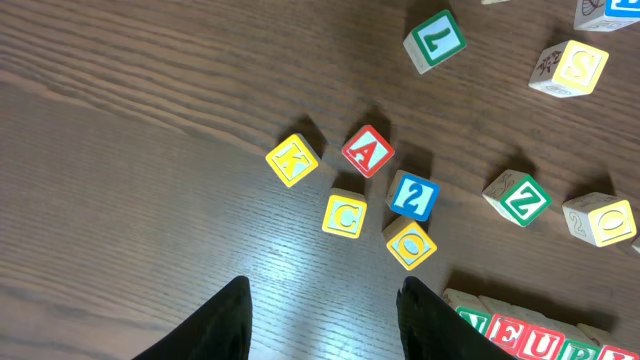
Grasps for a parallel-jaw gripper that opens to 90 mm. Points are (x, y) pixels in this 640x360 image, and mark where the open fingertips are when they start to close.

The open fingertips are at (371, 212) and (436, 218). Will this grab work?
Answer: Yes

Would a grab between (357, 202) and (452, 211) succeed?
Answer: No

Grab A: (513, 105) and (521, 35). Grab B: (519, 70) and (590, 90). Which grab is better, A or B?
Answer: B

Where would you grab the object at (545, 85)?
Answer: [[526, 107], [573, 29]]

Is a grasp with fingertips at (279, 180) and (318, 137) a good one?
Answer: Yes

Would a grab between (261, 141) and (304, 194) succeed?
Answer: Yes

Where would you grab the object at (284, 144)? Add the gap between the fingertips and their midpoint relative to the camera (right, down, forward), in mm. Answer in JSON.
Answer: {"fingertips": [[270, 176], [322, 138]], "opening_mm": 54, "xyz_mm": [-22, -19, 268]}

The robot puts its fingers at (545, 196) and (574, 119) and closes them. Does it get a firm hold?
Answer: No

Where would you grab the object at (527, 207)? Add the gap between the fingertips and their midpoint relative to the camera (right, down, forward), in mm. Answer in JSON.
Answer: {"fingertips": [[491, 217], [528, 172]], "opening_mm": 46, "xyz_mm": [153, 12, 264]}

